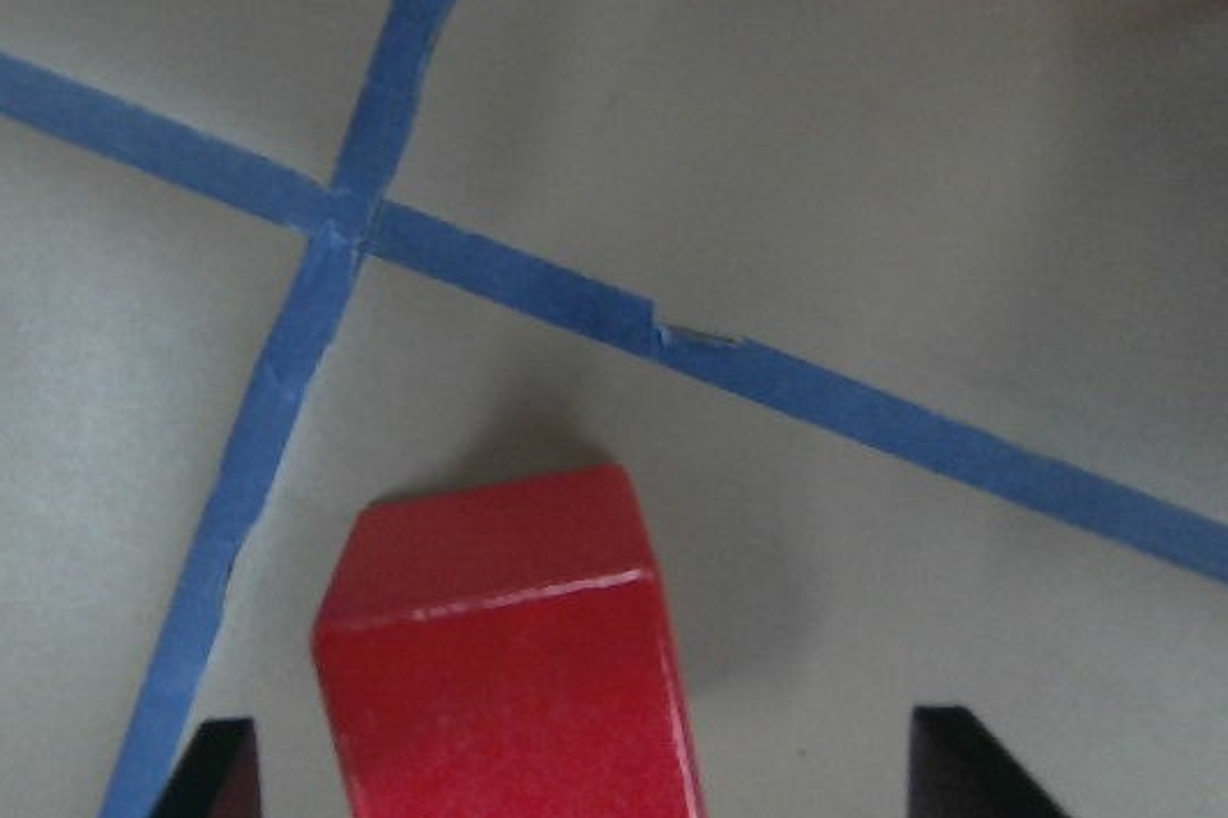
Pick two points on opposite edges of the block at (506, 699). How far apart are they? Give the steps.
True size ~ 4.8 cm
Endpoints: (331, 731), (676, 670)
Size in pixels = sqrt((676 - 331)**2 + (731 - 670)**2) = 350 px
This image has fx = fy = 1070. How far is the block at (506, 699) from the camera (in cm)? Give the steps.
Distance from the camera = focal length * true size / size in pixels = 1070 * 4.8 / 350 = 14.7 cm
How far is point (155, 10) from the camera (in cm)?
17.6
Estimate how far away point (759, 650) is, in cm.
19.6
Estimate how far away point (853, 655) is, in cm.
19.6
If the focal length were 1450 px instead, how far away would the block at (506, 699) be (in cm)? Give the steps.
Distance from the camera = focal length * true size / size in pixels = 1450 * 4.8 / 350 = 19.9 cm
